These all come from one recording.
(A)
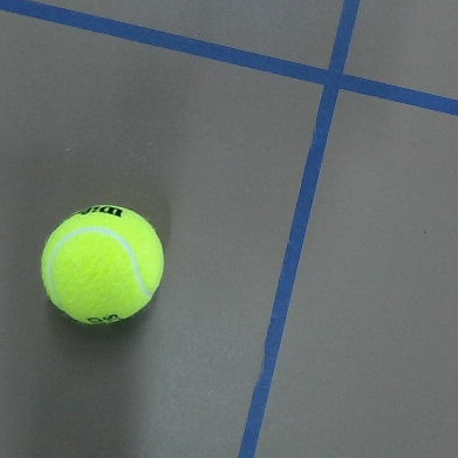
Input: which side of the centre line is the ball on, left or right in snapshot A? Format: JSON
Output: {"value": "left"}
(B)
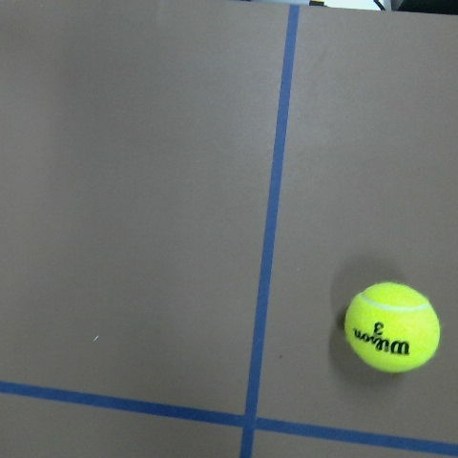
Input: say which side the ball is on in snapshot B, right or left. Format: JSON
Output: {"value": "right"}
